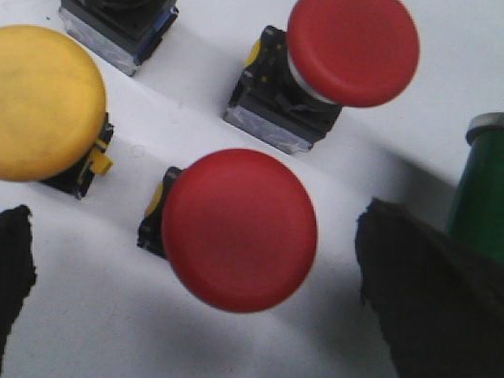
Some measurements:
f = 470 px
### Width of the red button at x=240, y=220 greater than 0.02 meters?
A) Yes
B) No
A

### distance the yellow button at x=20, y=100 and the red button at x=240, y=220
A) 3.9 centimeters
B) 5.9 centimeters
B

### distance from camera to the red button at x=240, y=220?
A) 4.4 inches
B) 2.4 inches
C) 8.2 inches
A

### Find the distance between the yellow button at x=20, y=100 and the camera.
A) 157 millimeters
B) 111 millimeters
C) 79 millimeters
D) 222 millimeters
B

